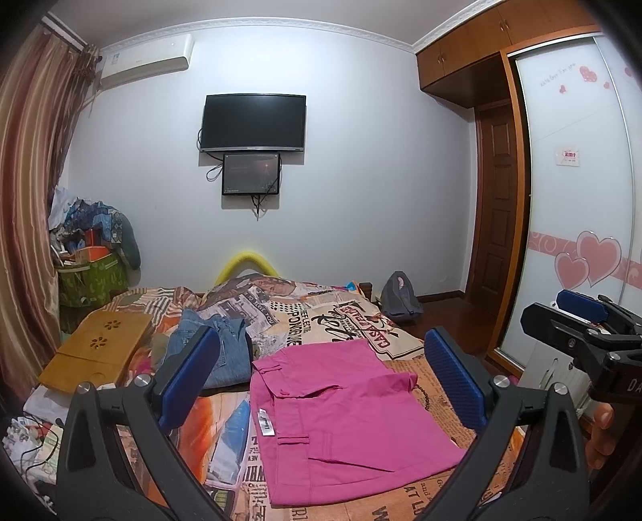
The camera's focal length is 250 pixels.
What is the distance between the camera and the surface at (x=395, y=186)? Tell me briefly.
Answer: Roughly 1.9 m.
the camera and the surface at (x=346, y=116) less than 4 m apart? (yes/no)
Answer: Yes
In this picture, how far from the camera is the surface at (x=249, y=292)? Tell me briefly.
Answer: Estimated at 0.9 m.
What is the depth value of the surface at (x=380, y=97)? Tell me briefly.
Answer: Estimated at 1.6 m.
The surface at (x=433, y=314) from the surface at (x=346, y=116), distance? Tell me briefly.
Answer: Roughly 1.8 m.
Taking depth into account, what's the distance between the surface at (x=380, y=97) and the surface at (x=249, y=292)? Tell me briefly.
Answer: ~1.8 m
I need the actual distance from the surface at (x=395, y=186) to the surface at (x=440, y=244), not the on-screen one. Tell me briefly.
Answer: My estimate is 0.7 m.
Work out how far the surface at (x=440, y=244) is from the camera's viewpoint. Tell me briefly.
Answer: The depth is 2.1 m.
